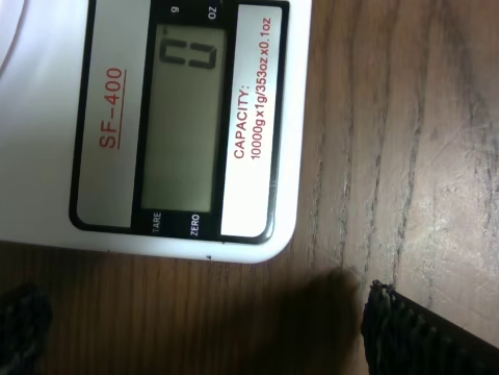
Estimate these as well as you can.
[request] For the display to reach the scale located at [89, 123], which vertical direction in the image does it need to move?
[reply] down
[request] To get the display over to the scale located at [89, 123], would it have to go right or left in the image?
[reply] left
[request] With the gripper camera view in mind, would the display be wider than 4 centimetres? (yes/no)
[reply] no
